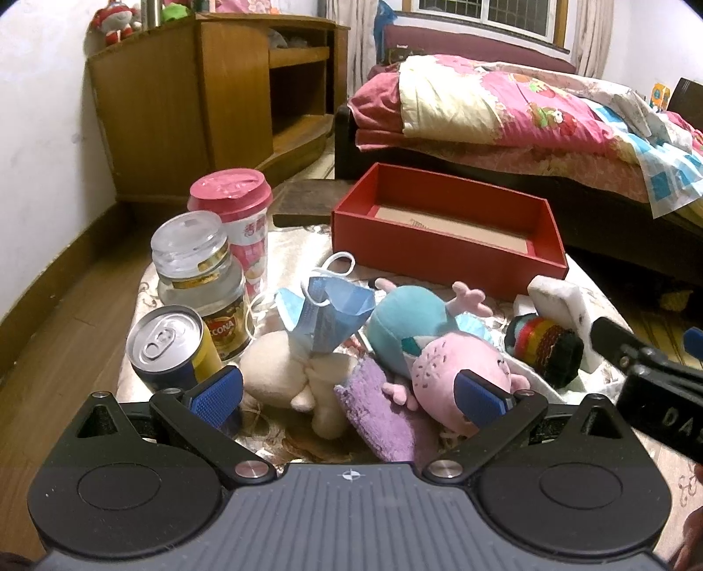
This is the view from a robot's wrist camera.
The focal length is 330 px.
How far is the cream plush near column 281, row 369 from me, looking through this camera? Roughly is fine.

Roughly 0.23 meters.

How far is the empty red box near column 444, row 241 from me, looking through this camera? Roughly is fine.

Roughly 0.35 meters.

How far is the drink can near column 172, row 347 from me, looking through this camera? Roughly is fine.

Roughly 0.17 meters.

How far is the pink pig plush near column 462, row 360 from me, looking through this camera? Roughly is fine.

Roughly 0.21 meters.

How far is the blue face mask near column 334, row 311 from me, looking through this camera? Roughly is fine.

Roughly 0.20 meters.

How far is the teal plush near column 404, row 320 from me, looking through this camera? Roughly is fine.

Roughly 0.25 meters.

